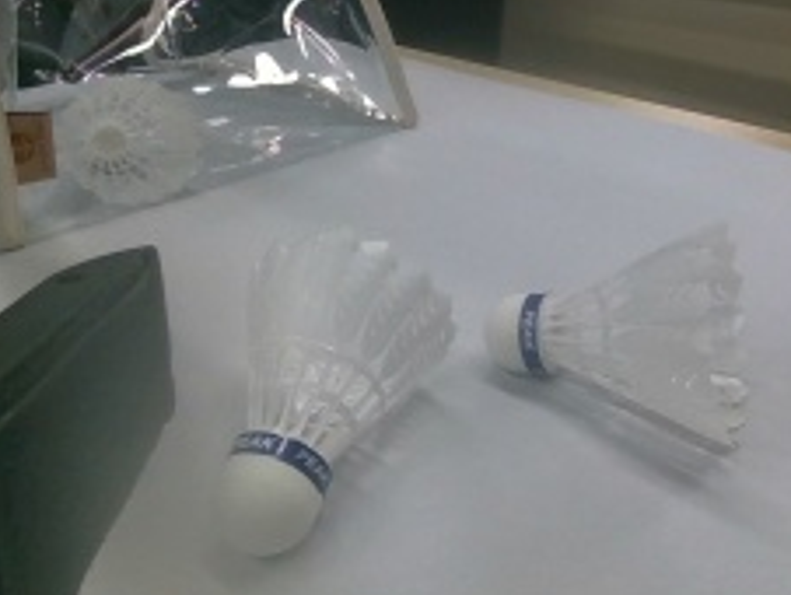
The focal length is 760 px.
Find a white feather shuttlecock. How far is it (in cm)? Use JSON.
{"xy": [131, 127], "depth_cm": 36.0}
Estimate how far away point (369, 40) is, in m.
0.480
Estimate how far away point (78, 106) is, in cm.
34.4
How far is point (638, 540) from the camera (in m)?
0.189
